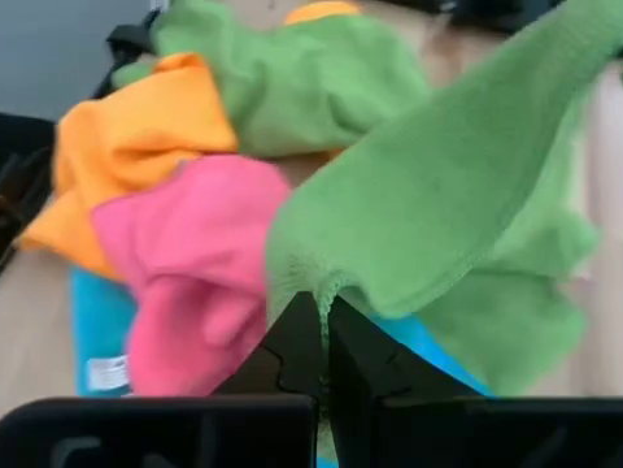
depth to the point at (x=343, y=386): 8 centimeters.
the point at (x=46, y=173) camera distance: 34 centimeters.
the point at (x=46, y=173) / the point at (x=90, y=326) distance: 15 centimeters.
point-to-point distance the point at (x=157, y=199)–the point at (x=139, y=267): 6 centimeters.
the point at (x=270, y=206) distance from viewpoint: 31 centimeters.
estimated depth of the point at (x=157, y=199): 30 centimeters.
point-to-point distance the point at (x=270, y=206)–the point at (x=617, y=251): 32 centimeters.
